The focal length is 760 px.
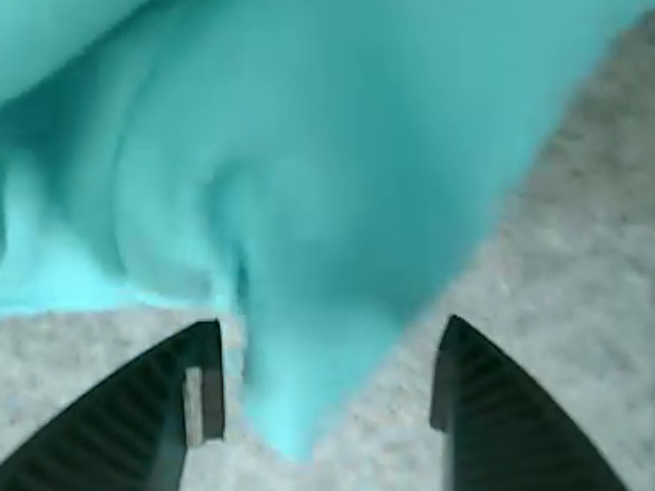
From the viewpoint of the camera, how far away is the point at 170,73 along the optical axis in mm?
121

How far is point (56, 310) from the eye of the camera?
0.474ft

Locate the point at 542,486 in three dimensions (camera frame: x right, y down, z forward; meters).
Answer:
(0.025, 0.028, 0.092)

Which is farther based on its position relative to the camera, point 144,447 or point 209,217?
point 209,217

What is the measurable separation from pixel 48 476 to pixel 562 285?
109 millimetres

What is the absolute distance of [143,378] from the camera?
11.2cm

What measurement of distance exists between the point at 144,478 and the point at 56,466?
1.1 cm

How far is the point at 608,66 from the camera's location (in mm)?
140

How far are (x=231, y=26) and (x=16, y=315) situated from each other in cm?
7.0

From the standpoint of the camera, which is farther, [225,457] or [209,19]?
[225,457]

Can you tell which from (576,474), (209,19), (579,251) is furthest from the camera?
(579,251)

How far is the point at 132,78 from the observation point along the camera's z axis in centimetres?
12.1

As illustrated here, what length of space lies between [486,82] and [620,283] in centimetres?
5.6

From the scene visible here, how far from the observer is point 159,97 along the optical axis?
122 mm

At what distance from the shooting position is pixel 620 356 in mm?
171

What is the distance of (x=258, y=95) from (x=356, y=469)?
3.64 inches

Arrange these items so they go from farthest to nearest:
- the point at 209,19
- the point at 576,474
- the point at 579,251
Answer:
the point at 579,251 > the point at 209,19 > the point at 576,474

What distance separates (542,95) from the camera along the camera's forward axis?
0.139m

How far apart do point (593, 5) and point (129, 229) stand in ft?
0.286

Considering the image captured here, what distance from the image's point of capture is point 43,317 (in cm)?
14.5

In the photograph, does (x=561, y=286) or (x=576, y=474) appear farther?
(x=561, y=286)

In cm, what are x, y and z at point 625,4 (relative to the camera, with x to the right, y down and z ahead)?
(5.1, -4.1, 13.4)

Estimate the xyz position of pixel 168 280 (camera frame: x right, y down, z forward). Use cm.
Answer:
(-2.7, 0.6, 13.0)
